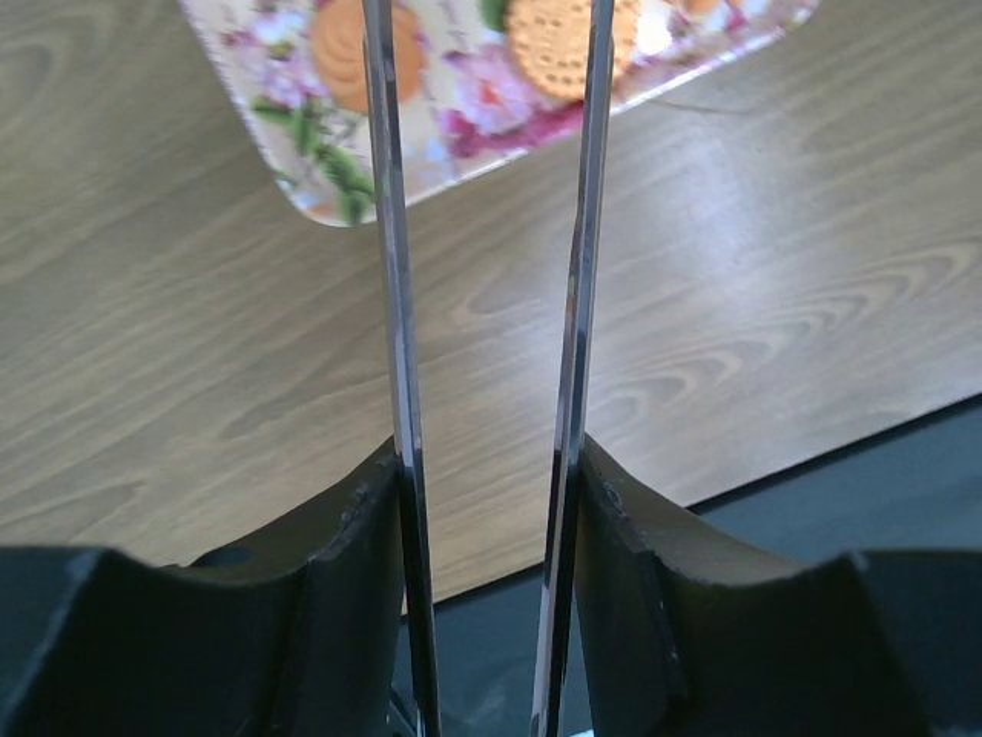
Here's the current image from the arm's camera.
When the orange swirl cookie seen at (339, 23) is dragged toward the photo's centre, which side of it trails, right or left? left
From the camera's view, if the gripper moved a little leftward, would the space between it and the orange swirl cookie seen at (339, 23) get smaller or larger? smaller
